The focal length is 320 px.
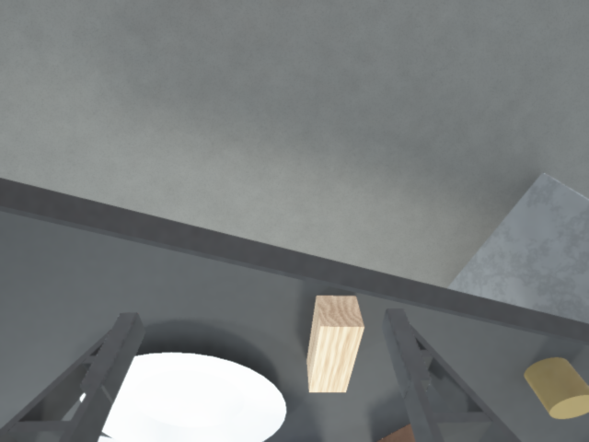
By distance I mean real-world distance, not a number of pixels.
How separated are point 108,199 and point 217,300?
3.095 ft

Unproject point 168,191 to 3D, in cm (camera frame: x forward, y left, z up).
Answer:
(98.4, 39.2, 9.3)

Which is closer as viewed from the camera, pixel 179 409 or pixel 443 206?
pixel 179 409

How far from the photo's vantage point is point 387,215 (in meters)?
1.064

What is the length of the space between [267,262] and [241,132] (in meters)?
0.744

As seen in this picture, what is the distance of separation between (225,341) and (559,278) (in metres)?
1.000

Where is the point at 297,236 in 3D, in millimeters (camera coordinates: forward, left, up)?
(1097, -11, -53)

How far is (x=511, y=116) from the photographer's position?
89.5cm

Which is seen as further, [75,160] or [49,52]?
[75,160]

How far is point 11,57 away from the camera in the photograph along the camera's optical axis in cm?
77.1

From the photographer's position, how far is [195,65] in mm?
796

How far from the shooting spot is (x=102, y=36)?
75.4 centimetres

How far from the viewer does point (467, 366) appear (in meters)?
0.279

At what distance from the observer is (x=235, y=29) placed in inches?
29.79

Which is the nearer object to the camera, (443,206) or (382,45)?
(382,45)

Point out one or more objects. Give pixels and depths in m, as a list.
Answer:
- plate (193,401): 0.287 m
- cylinder (559,388): 0.259 m
- block (333,343): 0.211 m

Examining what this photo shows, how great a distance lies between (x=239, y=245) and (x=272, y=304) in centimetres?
4.9

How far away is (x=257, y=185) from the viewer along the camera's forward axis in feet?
3.230
